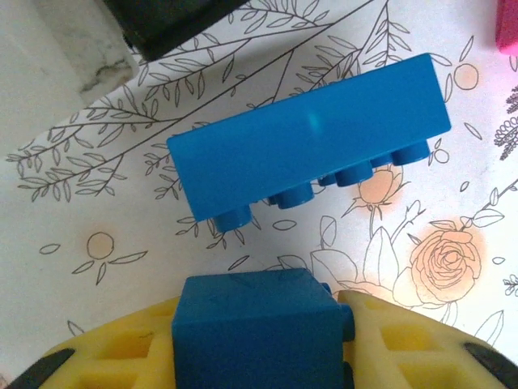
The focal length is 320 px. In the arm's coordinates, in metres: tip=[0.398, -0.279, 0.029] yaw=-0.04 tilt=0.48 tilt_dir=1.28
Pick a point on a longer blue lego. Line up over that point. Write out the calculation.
Longer blue lego: pixel (312, 142)
Going straight down, the gripper lands at: (267, 310)
Offset right in the picture: about 0.007 m
Offset up in the picture: about 0.045 m
Picture right, in the arm's axes = (cos(yaw), sin(yaw)) = (cos(-0.04), sin(-0.04)) = (0.999, -0.040)
Picture up, in the arm's axes = (-sin(yaw), cos(yaw)) = (0.040, 0.999)
Move = offset right * picture right + offset up * picture up = 0.007 * (0.999, -0.040) + 0.045 * (0.040, 0.999) = (0.009, 0.045) m
Target = tip + move = (0.398, -0.279) + (0.009, 0.045) = (0.407, -0.234) m
Length of the move = sqrt(0.009^2 + 0.045^2) = 0.046 m
Already lined up (within 0.02 m)? 0.046 >= 0.02, so no
